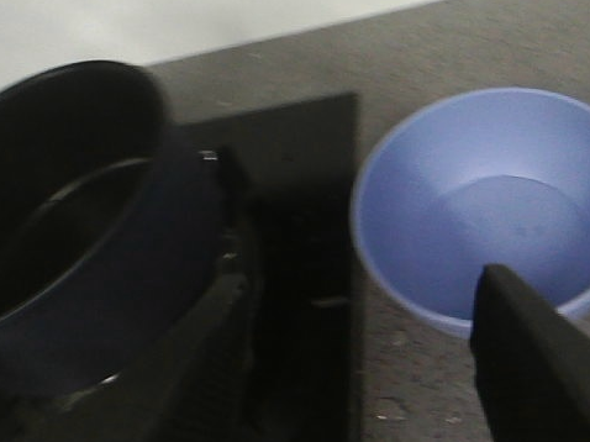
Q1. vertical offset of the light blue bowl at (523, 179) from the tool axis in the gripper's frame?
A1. down: 8.1 cm

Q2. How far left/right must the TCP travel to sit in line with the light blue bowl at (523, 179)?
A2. right: 10.3 cm

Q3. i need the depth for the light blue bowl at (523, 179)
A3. 38.1 cm

